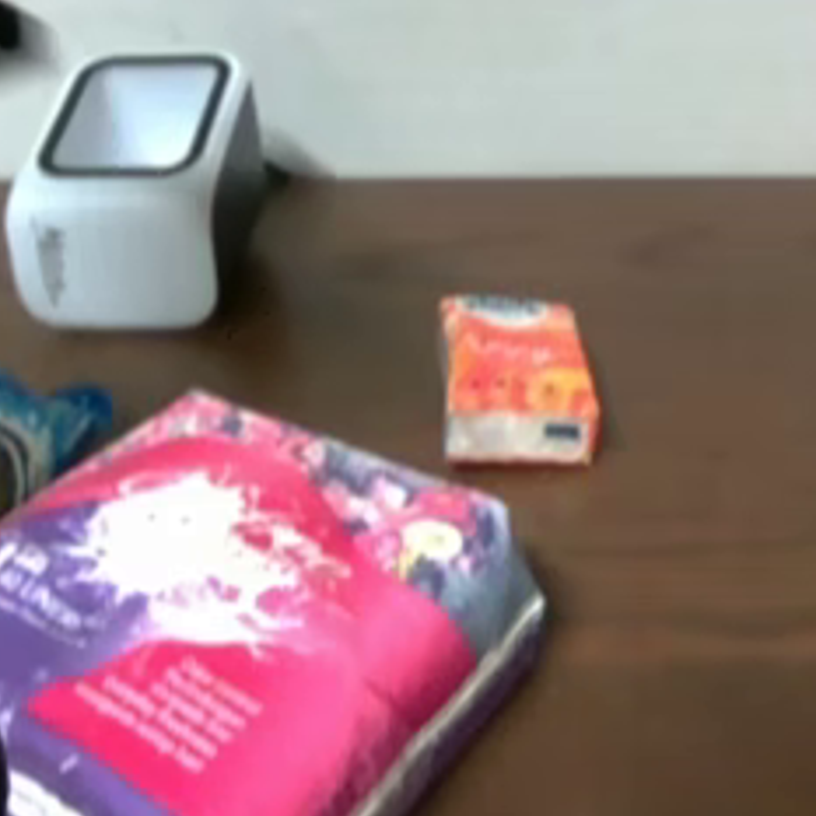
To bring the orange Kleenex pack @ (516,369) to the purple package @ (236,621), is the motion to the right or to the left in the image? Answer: Left
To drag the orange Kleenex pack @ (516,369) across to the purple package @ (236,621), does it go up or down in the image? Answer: Down
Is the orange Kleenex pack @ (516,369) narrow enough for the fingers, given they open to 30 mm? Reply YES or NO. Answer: NO
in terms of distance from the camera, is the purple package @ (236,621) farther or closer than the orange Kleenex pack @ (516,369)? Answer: Closer
